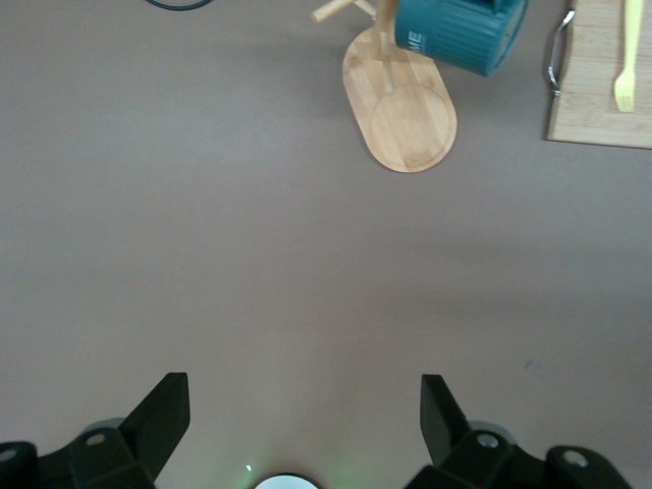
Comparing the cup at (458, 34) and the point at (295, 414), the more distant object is the point at (295, 414).
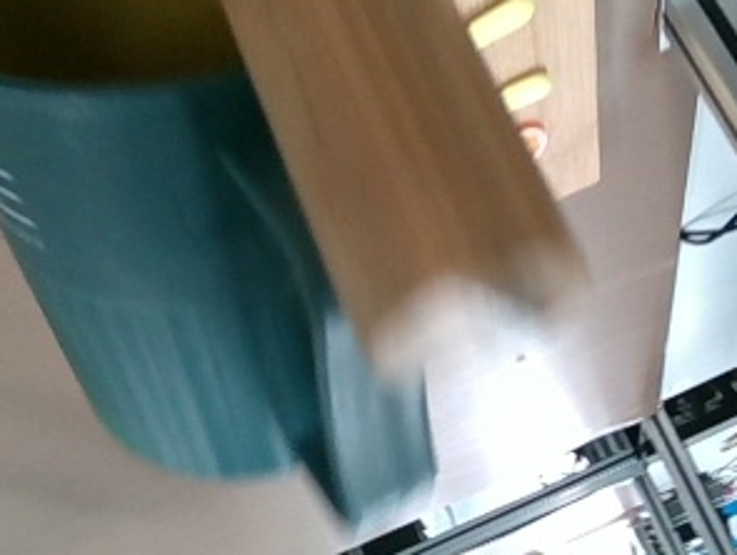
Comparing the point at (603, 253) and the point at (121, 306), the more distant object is the point at (603, 253).
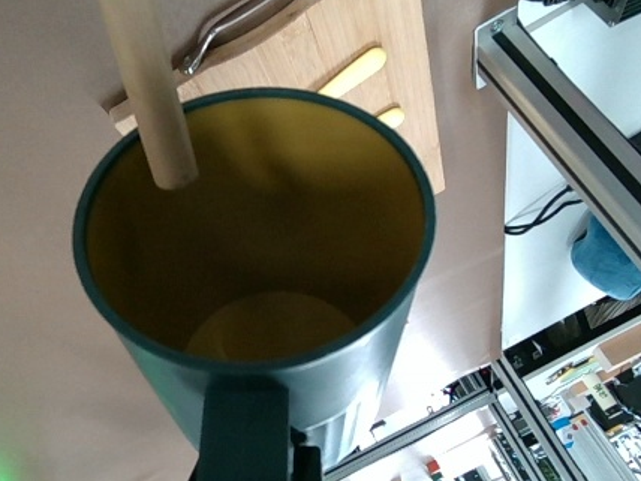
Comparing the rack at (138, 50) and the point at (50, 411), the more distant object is the point at (50, 411).
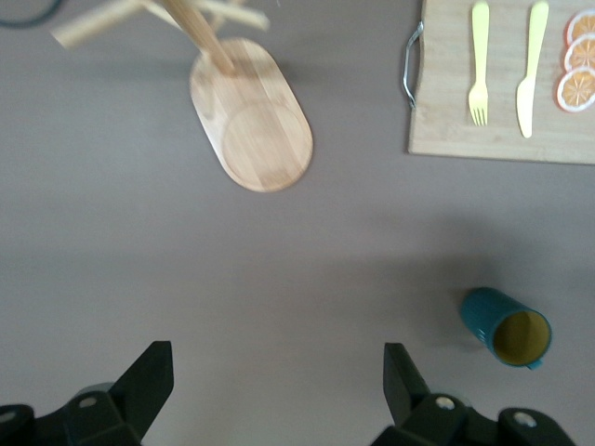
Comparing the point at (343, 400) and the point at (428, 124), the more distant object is the point at (343, 400).
